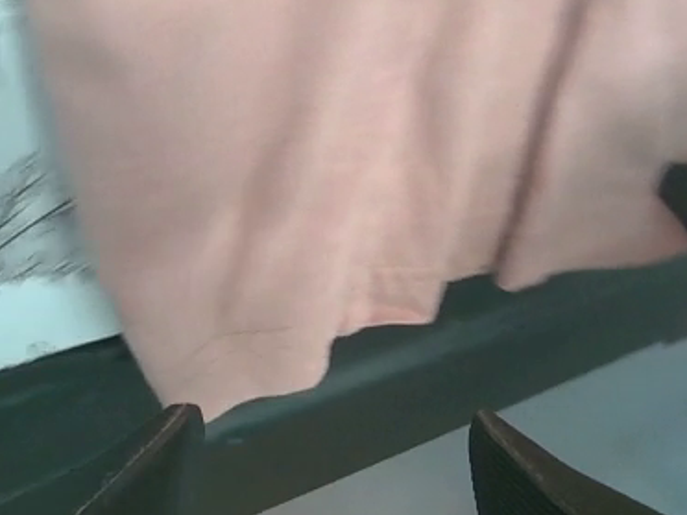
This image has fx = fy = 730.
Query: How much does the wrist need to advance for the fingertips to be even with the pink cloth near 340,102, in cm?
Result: 7.5 cm
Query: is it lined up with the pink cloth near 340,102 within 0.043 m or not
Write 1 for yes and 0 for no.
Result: 1
